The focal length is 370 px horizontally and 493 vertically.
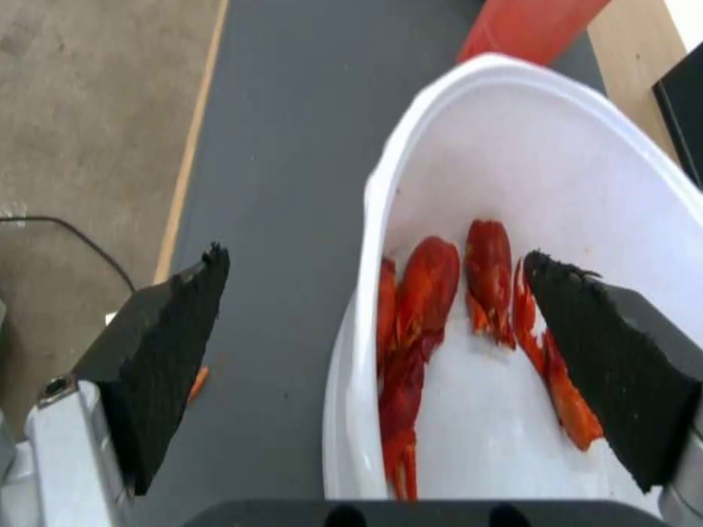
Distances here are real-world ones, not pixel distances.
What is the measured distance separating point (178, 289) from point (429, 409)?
5.51 inches

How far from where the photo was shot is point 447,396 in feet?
0.65

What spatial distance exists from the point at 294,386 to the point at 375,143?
0.427 ft

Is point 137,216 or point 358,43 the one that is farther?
point 137,216

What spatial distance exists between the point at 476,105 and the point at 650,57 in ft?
1.71

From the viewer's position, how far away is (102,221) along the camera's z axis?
0.86 metres

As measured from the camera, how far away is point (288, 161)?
20.8 cm

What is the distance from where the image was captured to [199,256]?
0.562 feet

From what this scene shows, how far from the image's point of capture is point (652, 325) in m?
0.08

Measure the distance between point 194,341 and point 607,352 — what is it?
10.7cm

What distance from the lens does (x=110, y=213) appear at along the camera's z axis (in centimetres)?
86.8

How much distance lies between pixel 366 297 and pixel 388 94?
0.19 metres

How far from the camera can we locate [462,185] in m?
0.20

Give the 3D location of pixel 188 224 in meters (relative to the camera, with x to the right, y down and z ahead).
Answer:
(-0.079, -0.014, 0.175)

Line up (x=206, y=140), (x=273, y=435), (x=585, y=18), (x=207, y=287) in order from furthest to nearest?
(x=585, y=18)
(x=206, y=140)
(x=273, y=435)
(x=207, y=287)

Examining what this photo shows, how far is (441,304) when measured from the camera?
0.19 metres

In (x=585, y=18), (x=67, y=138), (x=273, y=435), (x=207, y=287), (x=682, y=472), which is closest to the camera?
(x=682, y=472)

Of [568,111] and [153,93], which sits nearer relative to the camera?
[568,111]

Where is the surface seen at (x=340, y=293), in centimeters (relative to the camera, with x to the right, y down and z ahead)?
(-0.6, 1.2, 19.4)

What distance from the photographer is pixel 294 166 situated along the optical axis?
0.684 ft

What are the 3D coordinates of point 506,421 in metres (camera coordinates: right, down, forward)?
(0.087, 0.067, 0.204)

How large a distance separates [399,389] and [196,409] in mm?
91
